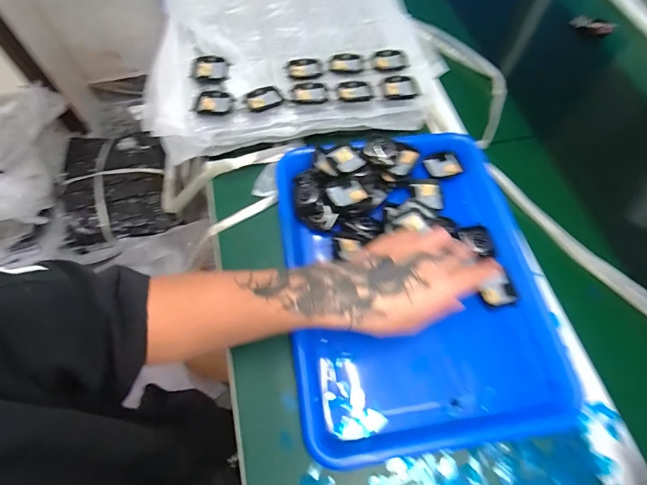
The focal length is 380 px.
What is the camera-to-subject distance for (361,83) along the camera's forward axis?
470 mm

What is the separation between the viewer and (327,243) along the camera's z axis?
42.7 centimetres

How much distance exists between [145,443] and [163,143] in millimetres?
311

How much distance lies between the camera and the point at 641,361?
824mm

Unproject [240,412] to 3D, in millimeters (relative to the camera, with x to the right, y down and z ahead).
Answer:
(-76, 155, 354)

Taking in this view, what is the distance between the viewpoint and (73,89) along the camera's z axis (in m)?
1.38

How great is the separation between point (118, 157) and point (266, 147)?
788 millimetres

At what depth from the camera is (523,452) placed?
0.34 meters

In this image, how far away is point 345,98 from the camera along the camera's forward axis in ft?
1.50

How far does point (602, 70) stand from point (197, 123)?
0.87 metres

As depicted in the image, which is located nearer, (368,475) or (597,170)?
(368,475)

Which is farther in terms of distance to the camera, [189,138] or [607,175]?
[607,175]

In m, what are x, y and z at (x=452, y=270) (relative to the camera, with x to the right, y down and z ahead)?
(0.110, 0.023, 0.323)

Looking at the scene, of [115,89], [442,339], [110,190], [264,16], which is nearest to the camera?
[442,339]

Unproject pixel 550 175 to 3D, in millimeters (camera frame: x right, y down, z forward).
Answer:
(578, -171, 949)

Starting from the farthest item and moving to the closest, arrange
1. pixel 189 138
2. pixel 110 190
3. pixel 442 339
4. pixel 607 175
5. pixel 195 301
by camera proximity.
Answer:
pixel 110 190 > pixel 607 175 > pixel 189 138 > pixel 442 339 > pixel 195 301

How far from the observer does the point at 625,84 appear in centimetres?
80.3

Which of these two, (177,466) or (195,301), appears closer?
(195,301)

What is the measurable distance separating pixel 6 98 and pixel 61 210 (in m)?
0.30

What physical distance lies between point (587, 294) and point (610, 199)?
0.24 metres

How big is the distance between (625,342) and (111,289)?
1023 mm

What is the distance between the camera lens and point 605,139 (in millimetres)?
868

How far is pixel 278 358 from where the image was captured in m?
0.37
